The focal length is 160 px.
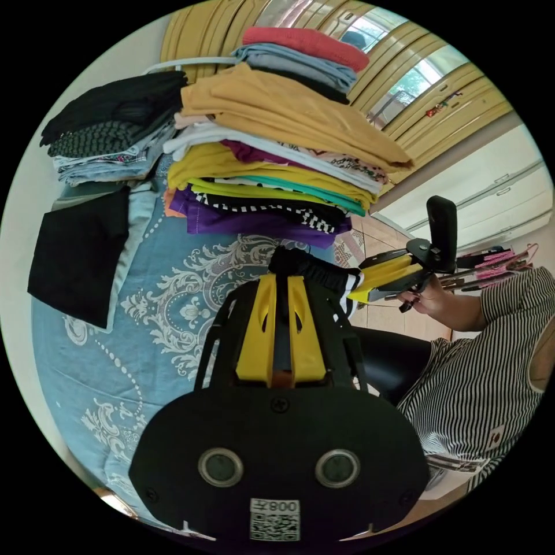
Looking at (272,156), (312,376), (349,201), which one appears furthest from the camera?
(349,201)

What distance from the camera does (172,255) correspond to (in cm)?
38.2

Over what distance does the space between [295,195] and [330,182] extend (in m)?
0.091

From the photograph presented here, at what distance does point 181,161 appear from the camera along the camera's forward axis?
0.261 meters

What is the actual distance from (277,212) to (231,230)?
0.138m

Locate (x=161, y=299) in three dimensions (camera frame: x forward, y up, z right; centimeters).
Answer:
(35.5, -4.1, -31.2)

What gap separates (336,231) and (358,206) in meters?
0.119

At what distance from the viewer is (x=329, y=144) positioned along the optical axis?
0.227m

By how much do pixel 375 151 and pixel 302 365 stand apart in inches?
14.67

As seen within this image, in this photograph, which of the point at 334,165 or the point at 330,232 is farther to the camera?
the point at 330,232

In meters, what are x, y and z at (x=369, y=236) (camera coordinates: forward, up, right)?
(1.803, 0.582, 1.094)

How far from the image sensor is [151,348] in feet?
1.060

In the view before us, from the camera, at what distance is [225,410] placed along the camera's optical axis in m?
0.045

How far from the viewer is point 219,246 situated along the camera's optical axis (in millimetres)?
431

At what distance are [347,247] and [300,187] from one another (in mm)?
1398

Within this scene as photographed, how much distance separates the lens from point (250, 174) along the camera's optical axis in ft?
0.949

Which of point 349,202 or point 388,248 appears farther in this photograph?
point 388,248

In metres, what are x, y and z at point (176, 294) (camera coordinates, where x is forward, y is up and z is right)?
(0.371, -0.028, -0.274)

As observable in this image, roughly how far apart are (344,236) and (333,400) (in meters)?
1.757

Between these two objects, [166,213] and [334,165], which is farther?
[166,213]

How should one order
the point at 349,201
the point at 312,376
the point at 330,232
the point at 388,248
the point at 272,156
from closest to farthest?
the point at 312,376
the point at 272,156
the point at 349,201
the point at 330,232
the point at 388,248

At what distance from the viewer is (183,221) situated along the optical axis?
40.5cm

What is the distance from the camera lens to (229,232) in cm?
42.5
